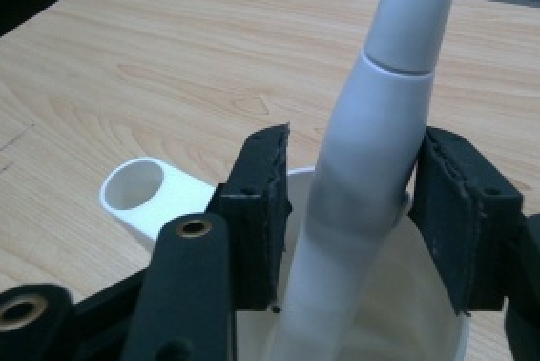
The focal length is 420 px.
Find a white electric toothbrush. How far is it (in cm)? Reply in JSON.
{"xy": [373, 138], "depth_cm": 8.7}
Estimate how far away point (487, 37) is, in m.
0.324
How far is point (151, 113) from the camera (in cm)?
30.4
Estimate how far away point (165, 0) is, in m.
0.422
